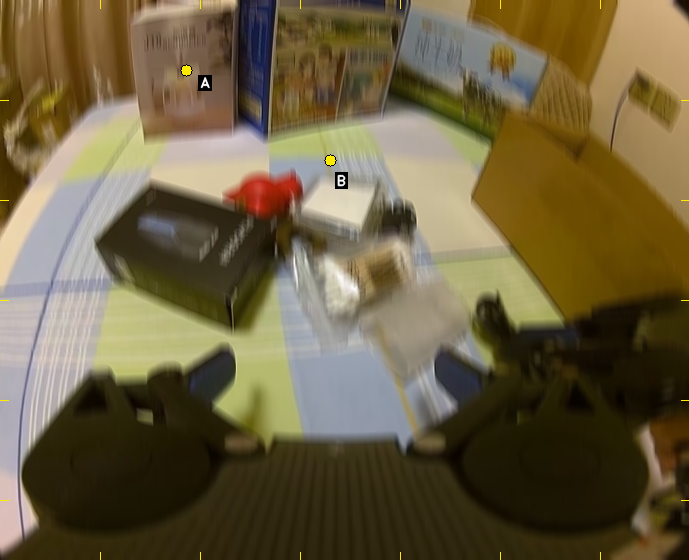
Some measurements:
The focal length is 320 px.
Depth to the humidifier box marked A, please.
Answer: 30.3 centimeters.
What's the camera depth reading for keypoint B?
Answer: 37.4 centimeters.
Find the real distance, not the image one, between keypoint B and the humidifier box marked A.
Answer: 22.0 centimeters.
